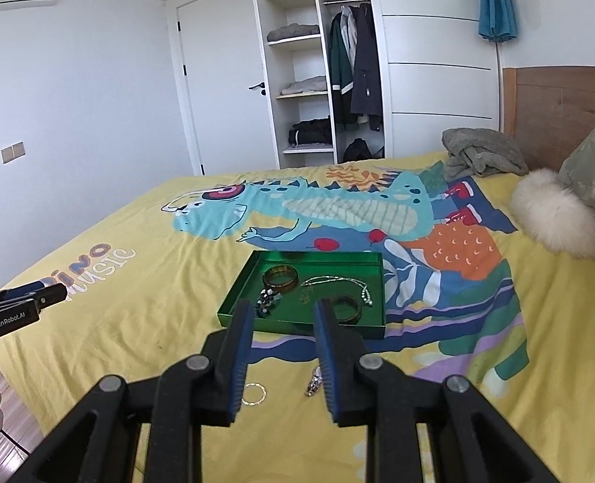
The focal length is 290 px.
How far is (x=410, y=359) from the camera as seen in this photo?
1.341 ft

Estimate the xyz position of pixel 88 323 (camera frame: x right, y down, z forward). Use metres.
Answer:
(-0.470, 0.192, 0.520)

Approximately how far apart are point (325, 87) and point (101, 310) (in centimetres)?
171.1

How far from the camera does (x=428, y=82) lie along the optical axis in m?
1.366

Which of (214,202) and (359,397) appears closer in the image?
(359,397)

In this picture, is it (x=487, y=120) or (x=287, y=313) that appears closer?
(x=287, y=313)

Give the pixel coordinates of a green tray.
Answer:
(235, 294)

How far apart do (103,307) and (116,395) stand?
26.25 inches

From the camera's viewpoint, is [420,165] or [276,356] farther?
[420,165]

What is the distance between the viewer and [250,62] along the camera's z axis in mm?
2086

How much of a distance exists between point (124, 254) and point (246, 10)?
87.23 inches

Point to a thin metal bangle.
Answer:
(254,394)

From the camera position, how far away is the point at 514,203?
547 mm

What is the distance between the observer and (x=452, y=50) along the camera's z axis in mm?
1218

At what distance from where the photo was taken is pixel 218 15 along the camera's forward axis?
6.263 feet

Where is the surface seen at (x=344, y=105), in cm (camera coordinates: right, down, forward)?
(29.9, -84.5, 166.9)

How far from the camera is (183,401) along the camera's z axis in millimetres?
64

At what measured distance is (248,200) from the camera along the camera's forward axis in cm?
107.6

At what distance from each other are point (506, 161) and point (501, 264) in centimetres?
53.5

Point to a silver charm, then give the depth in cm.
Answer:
[314, 382], 40.6 cm
